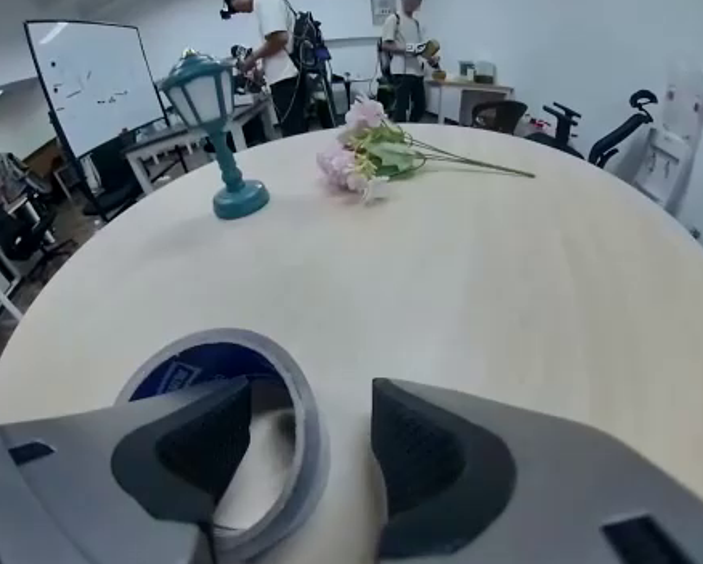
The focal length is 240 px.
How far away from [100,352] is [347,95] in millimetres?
4742

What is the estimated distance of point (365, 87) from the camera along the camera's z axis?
11.627 ft

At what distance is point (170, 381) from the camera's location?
0.102m

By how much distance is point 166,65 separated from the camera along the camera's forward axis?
243.1 cm

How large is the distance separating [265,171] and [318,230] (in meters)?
0.227

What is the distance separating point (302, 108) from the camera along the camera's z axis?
1.284 m

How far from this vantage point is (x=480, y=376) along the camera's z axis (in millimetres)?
133

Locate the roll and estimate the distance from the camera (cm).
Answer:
(199, 367), 10.0 cm

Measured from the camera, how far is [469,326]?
0.512ft

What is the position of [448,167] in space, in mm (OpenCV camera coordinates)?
(148, -164, 334)

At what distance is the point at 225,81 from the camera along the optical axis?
0.171 metres

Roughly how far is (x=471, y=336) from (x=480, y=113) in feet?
9.262

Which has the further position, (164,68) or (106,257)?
(164,68)

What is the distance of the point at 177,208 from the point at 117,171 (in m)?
1.829

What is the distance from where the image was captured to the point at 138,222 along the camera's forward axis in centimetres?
28.7

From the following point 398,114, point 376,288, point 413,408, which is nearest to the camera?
point 413,408

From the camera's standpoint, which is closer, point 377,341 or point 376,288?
point 377,341

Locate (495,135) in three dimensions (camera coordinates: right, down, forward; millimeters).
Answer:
(335, -316, 468)
